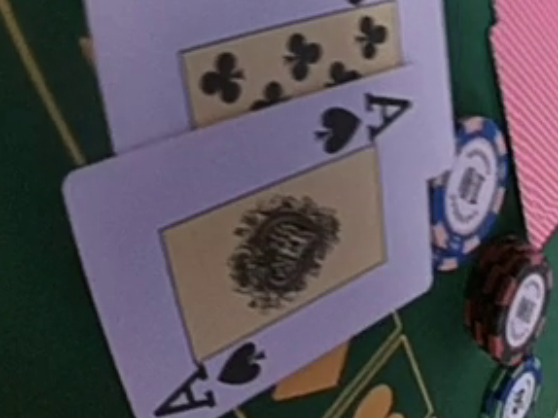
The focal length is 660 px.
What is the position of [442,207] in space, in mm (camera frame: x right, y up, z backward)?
(43, 0, -173)

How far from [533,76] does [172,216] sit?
143 millimetres

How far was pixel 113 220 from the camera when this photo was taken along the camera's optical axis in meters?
0.12

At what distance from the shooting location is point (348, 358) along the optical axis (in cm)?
17.4

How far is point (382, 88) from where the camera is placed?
0.486ft

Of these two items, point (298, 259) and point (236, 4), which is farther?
point (298, 259)

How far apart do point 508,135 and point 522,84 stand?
1.7cm

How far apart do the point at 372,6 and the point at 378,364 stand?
0.10 meters

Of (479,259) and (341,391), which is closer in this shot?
(341,391)

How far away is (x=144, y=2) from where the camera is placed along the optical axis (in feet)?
0.36

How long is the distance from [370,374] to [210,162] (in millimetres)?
88

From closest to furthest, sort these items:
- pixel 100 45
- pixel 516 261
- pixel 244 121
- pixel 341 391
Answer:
pixel 100 45, pixel 244 121, pixel 341 391, pixel 516 261

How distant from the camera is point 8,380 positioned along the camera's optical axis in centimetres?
10.8

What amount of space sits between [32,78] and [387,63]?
0.08 meters

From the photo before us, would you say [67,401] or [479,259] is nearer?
[67,401]

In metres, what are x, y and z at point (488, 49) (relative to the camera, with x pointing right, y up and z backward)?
(0.063, 0.048, -0.189)

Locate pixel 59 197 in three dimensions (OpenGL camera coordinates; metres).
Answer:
(-0.037, 0.001, -0.108)

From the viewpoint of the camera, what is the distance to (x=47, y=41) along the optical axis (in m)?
0.10

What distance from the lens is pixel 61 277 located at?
11.2 cm

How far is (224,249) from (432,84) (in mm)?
67

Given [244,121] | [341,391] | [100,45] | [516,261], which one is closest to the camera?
[100,45]

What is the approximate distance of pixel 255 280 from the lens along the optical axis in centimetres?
14.0

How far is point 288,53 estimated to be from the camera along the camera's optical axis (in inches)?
5.16
